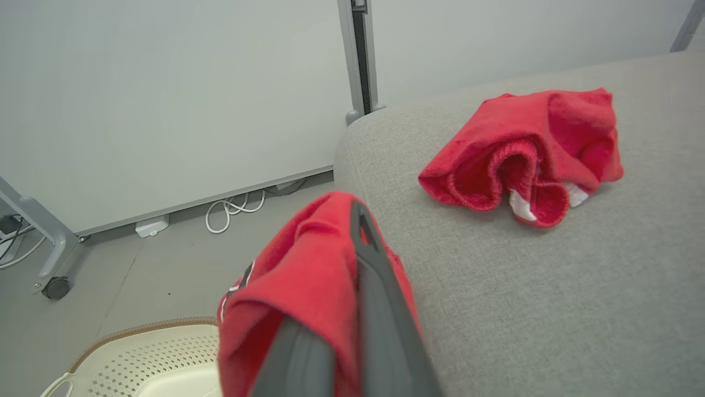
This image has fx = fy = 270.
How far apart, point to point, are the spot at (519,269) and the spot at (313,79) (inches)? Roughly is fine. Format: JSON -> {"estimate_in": 25}
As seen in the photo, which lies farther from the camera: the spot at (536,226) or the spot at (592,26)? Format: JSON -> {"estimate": "spot at (592,26)"}
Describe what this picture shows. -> A gripper holds a piece of red fabric beside a grey upholstered surface where another red cloth lies crumpled, with a perforated basket below and white panels behind.
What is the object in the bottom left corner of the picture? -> It is a cream-coloured plastic basket with small holes in it.
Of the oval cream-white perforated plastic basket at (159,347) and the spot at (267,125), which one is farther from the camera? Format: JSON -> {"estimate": "spot at (267,125)"}
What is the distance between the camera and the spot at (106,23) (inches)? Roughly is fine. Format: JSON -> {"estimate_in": 21}
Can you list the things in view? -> There are two pieces of red cloth, a gripper, a grey upholstered surface, a cream basket, white panels on a wheeled stand, and some cables on the floor.
